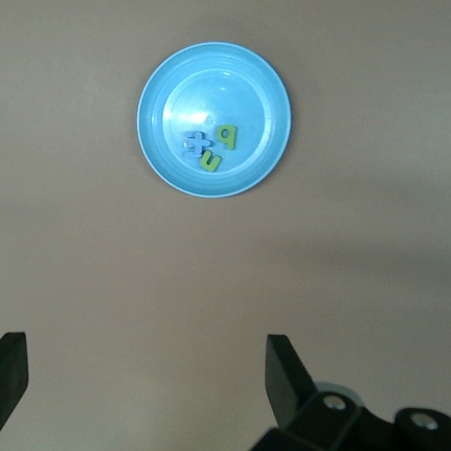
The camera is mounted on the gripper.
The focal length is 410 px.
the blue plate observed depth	528 mm
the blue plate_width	200 mm
